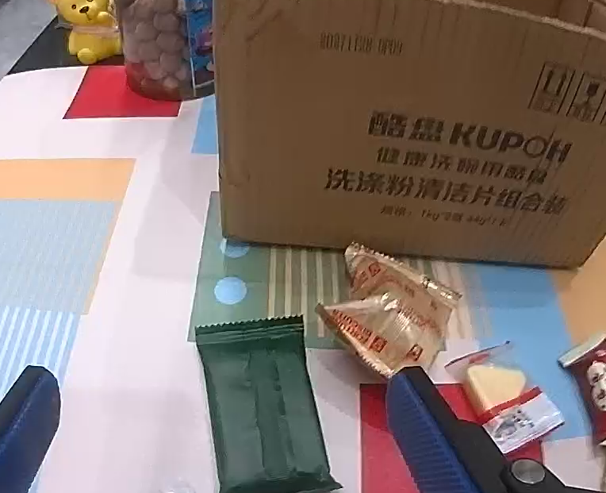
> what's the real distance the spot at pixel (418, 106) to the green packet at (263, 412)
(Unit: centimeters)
roughly 15 cm
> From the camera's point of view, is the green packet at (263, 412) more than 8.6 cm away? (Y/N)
Y
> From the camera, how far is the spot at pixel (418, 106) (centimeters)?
The spot at pixel (418, 106) sits about 20 cm away.
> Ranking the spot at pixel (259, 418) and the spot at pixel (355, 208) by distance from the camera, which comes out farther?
The spot at pixel (355, 208) is the farther one.
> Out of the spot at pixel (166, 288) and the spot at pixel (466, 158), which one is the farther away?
The spot at pixel (166, 288), it's more distant.
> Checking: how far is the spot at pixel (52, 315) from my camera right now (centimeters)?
Depth: 24 cm.
